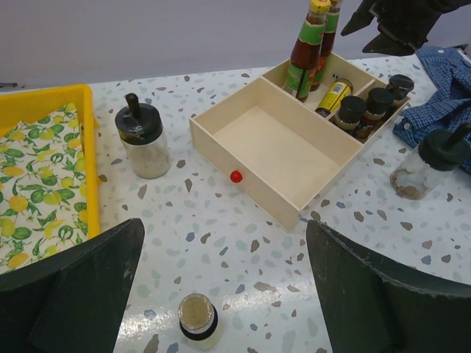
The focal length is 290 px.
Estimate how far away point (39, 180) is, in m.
0.41
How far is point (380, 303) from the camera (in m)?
0.07
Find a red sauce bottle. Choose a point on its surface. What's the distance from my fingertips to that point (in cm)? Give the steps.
Where the fingertips would meet: at (224, 226), depth ≈ 14.8 cm
Red sauce bottle: at (306, 51), depth ≈ 49.5 cm
Forward = object depth - fingertip depth = 49.5 - 14.8 = 34.7 cm
Right of the fingertips ≈ 12.3 cm
Down from the fingertips ≈ -24.6 cm
Total distance = sqrt(forward^2 + right^2 + down^2) = sqrt(34.7^2 + 12.3^2 + (-24.6)^2) = 44.3 cm
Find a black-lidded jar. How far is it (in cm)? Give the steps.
Location: (347, 118)
Edge pixels: (341, 128), (358, 97)
Apparent size = sqrt((358 - 341)^2 + (128 - 97)^2) = 35 px
Physical size ≈ 5.4 cm
Distance from the camera = focal length * physical size / apparent size = 290 * 5.4 / 35 = 44.7 cm
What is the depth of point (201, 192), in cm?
46.8
